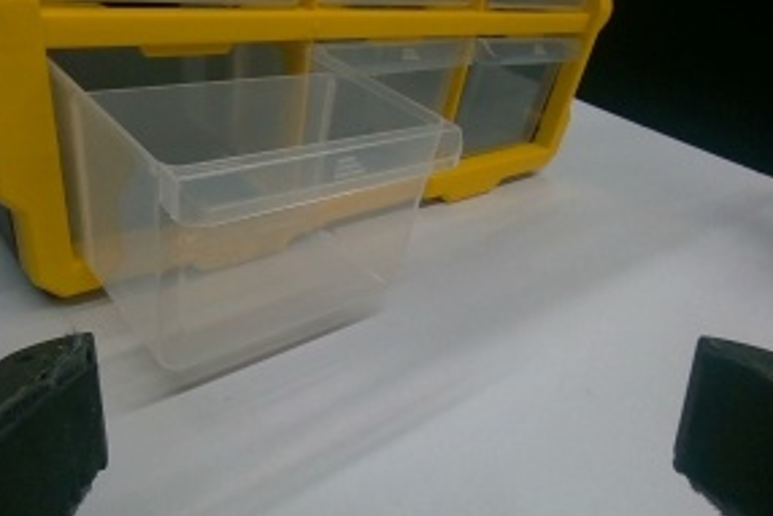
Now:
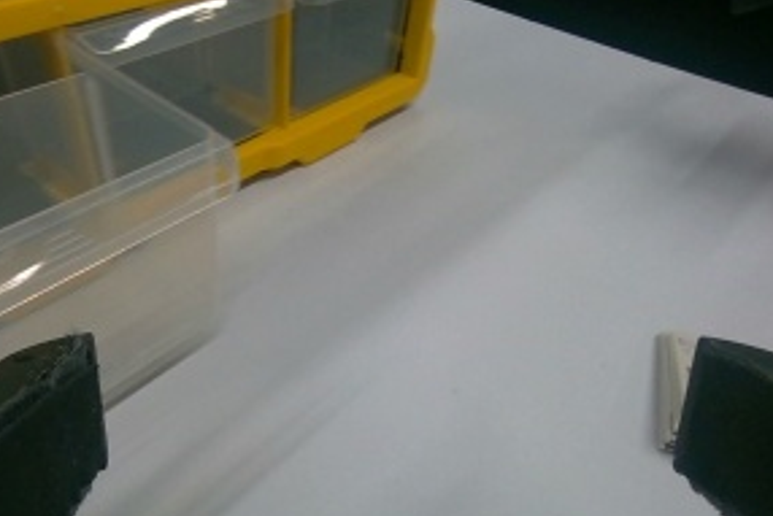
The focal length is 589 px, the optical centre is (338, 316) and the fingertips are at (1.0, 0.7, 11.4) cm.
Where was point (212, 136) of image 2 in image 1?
[441, 121]
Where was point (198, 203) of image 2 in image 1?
[416, 170]
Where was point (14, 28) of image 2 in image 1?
[281, 33]
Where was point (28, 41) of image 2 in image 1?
[284, 47]
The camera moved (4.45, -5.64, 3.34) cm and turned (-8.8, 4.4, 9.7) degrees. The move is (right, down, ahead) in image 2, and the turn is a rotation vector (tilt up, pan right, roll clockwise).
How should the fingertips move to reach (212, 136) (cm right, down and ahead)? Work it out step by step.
In image 1: (441, 121)
Lens distortion: small
Corrected for the turn = (441, 121) rotated by (8.8, -4.4, -9.7) degrees = (356, 5)
Disparity in x = 356 − 212 = 144 px
Pixels from centre = 356 − 338 = 18 px
Depth = (focal length × move right − pixels from centre × move ahead) / disparity = (589 × 4.45 − 18 × 3.34) / 144 = (2621.05 − 60.12) / 144 = 2560.93 / 144 = 17.8 cm
Right of the camera = (x − centre x) × depth / focal length = (212 − 338) × 17.8 / 589 = -3.8 cm
Down from the camera = (y − centre y) × depth / focal length = (136 − 316) × 17.8 / 589 = -5.4 cm
From the fingertips = (right, down, depth) − fingertips = (-3.8, -5.4, 17.8) − (1.0, 0.7, 11.4) = (-4.8, -6.1, 6.4) cm
Between the fingers? no
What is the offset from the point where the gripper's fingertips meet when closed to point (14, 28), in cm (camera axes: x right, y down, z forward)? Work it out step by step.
In image 1: (281, 33)
Lens distortion: small
Corrected for the turn = (281, 33) rotated by (8.8, -4.4, -9.7) degrees = (167, -73)
Disparity in x = 167 − 14 = 153 px
Pixels from centre = 167 − 338 = -171 px
Depth = (focal length × move right − pixels from centre × move ahead) / disparity = (589 × 4.45 − (-171) × 3.34) / 153 = (2621.05 − (-571.14)) / 153 = 3192.19 / 153 = 20.9 cm
Right of the camera ≈ -11.7 cm
Down from the camera ≈ -10.3 cm
From the fingertips = (right, down, depth) − fingertips = (-11.7, -10.3, 20.9) − (1.0, 0.7, 11.4) = (-12.7, -11.0, 9.5) cm
Between the fingers? no
